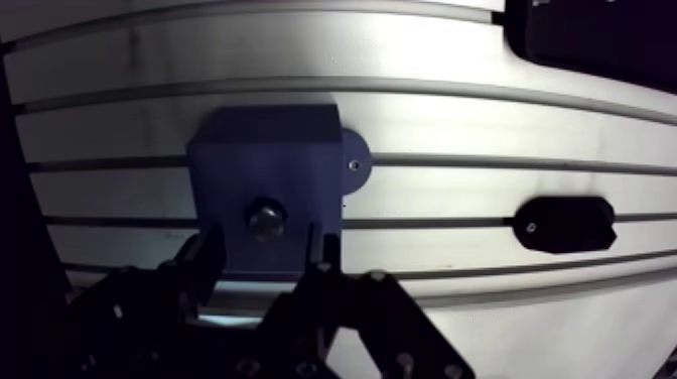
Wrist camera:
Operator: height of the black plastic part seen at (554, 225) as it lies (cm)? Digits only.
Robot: 3.9
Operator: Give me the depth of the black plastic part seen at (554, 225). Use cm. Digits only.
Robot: 26.0
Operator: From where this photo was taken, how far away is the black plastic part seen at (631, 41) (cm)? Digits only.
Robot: 20.8
